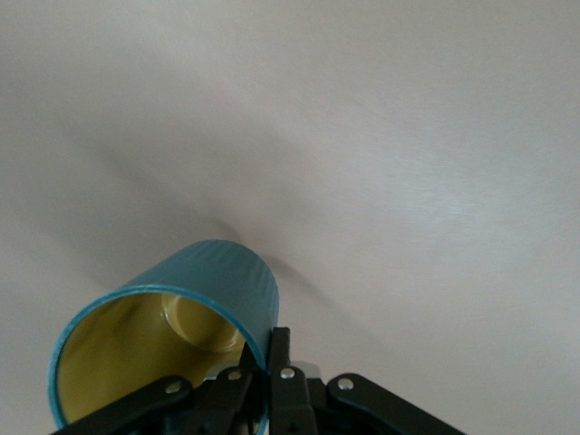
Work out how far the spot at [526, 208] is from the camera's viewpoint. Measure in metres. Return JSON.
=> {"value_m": 0.239}
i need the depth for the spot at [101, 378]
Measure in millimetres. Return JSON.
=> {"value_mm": 154}
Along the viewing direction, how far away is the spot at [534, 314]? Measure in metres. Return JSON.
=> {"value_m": 0.252}
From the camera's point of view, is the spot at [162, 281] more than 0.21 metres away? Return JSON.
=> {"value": false}
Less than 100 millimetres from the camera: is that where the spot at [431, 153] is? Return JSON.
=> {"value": false}
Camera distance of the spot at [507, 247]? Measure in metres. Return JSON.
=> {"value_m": 0.244}
